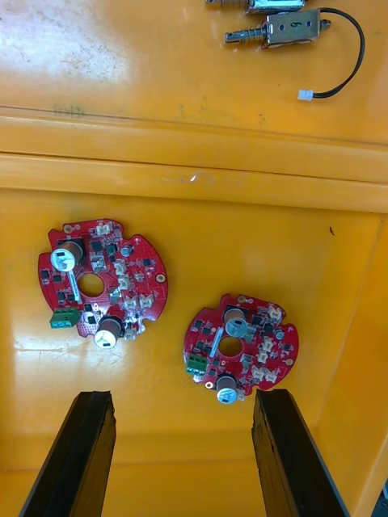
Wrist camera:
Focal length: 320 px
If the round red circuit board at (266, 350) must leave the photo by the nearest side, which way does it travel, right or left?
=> right
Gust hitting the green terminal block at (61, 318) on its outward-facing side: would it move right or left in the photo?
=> right
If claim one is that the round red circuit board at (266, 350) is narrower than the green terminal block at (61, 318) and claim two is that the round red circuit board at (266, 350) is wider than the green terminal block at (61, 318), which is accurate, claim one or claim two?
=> claim two
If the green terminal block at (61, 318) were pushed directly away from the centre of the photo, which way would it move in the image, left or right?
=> left
